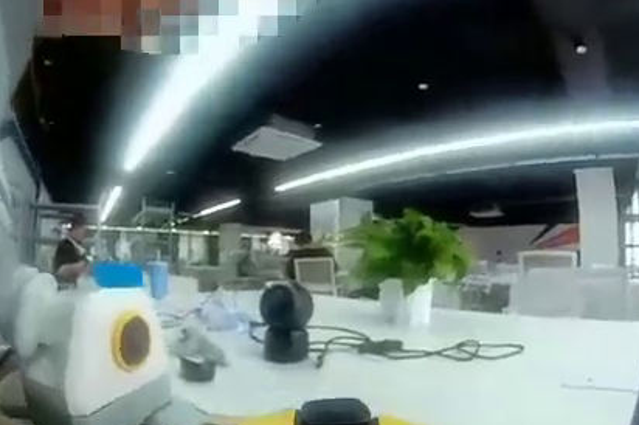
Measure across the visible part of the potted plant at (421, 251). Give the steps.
Actual size ~ 26.0 cm
Endpoints: (375, 286), (453, 228)
Size in pixels = sqrt((453 - 375)**2 + (286 - 228)**2) = 97 px
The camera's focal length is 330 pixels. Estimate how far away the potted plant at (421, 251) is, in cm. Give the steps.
Distance from the camera = focal length * actual size / size in pixels = 330 * 26.0 / 97 = 88.5 cm
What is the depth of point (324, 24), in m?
2.059
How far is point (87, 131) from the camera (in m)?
2.993
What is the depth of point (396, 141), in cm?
398.0
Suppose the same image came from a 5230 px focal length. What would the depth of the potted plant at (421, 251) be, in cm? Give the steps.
Distance from the camera = focal length * actual size / size in pixels = 5230 * 26.0 / 97 = 1401.9 cm
